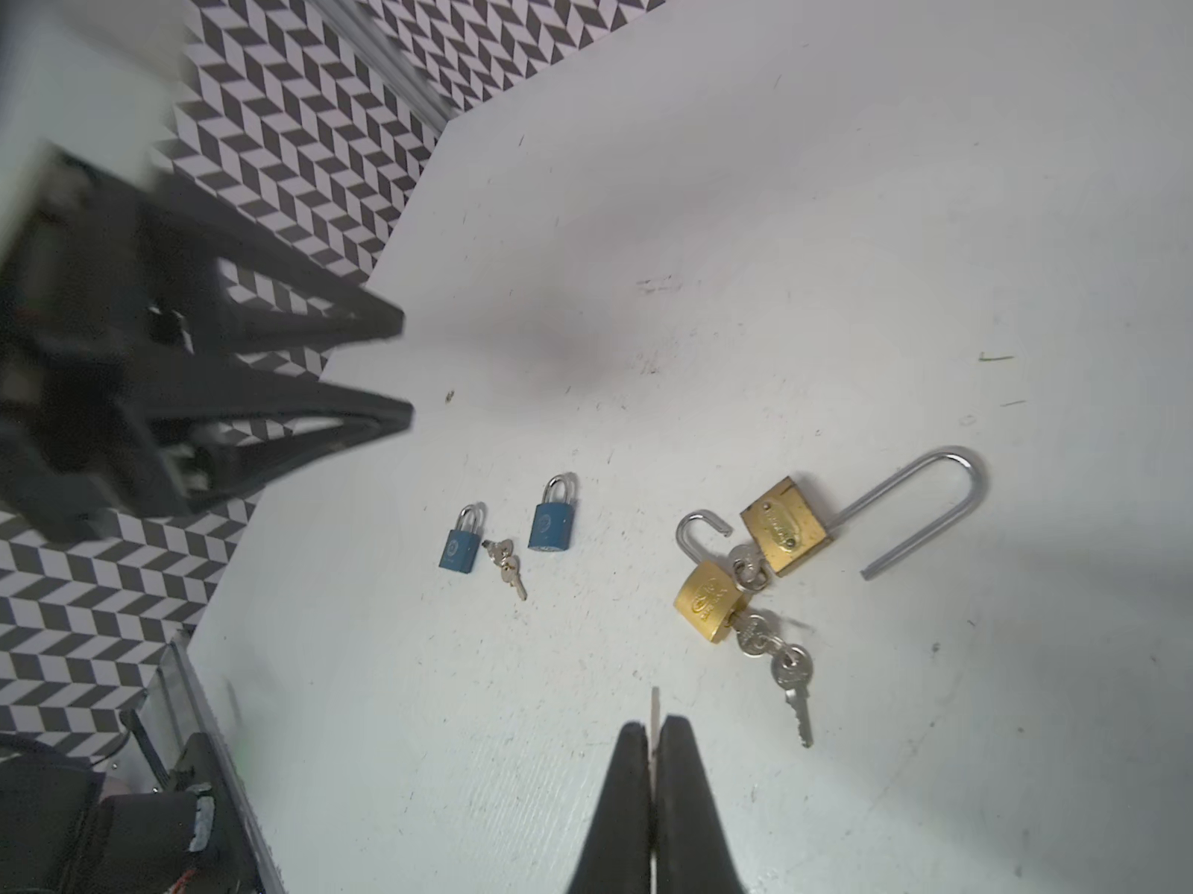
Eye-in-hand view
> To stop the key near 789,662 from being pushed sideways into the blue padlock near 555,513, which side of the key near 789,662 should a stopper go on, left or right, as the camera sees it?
left
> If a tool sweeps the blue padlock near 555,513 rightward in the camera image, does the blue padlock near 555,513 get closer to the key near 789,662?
yes
